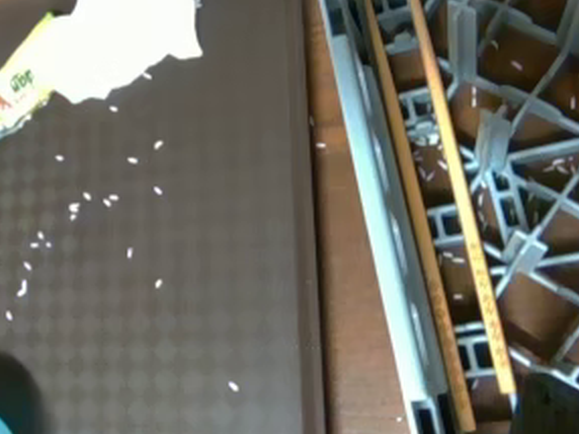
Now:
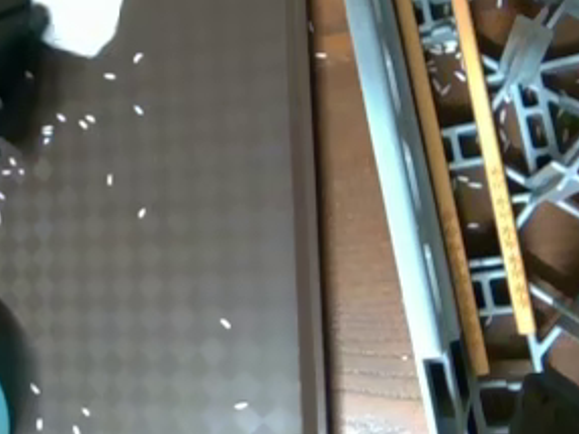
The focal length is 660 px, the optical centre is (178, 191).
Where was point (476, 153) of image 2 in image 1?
[458, 230]
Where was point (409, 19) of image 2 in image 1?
[396, 113]
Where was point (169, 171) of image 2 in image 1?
[184, 245]
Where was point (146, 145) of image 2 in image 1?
[164, 222]
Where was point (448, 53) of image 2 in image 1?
[431, 145]
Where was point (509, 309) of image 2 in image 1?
[491, 370]
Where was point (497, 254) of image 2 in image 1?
[478, 320]
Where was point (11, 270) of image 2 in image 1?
[34, 336]
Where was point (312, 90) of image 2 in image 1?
[313, 176]
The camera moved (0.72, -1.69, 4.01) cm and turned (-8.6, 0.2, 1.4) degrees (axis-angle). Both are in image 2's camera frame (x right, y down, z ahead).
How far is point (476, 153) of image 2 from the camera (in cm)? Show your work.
Match in image 1: (458, 230)
Lens distortion: small
With the camera's turn undone = (458, 230) rotated by (8.6, -0.2, -1.4) degrees = (456, 124)
Disparity in y = 124 - 153 = -29 px
Pixels from centre = 124 - 191 = -67 px
Depth = (focal length * move down - pixels from centre * move ahead) / disparity = (660 * (-1.69) - (-67) * 4.01) / (-29) = (-1115.4 - (-268.67)) / (-29) = -846.73 / (-29) = 29.2 cm
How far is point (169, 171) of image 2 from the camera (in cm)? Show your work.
Match in image 1: (184, 245)
Lens distortion: small
With the camera's turn undone = (184, 245) rotated by (8.6, -0.2, -1.4) degrees = (182, 146)
Disparity in y = 146 - 171 = -25 px
Pixels from centre = 146 - 191 = -45 px
Depth = (focal length * move down - pixels from centre * move ahead) / disparity = (660 * (-1.69) - (-45) * 4.01) / (-25) = (-1115.4 - (-180.45)) / (-25) = -934.95 / (-25) = 37.4 cm
